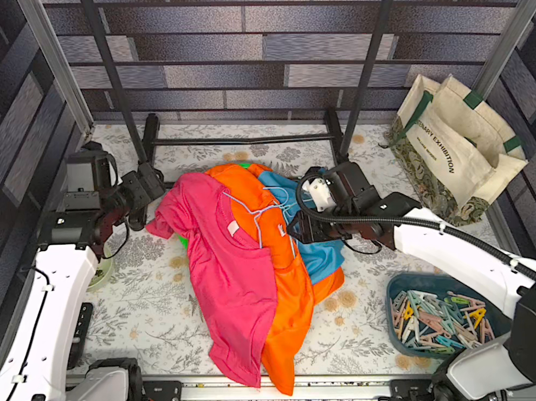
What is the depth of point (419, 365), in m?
0.801
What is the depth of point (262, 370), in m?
0.792
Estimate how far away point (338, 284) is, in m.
0.834
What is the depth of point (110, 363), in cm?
67.1
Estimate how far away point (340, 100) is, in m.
1.222
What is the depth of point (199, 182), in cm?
96.0
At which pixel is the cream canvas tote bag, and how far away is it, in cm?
(451, 150), 92.6 cm
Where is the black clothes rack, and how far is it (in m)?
(336, 140), 1.151 m
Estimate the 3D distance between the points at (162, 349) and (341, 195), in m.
0.500
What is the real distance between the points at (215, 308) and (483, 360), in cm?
45.5
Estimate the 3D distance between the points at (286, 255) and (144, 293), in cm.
33.8
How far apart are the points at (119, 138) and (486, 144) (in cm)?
102.4
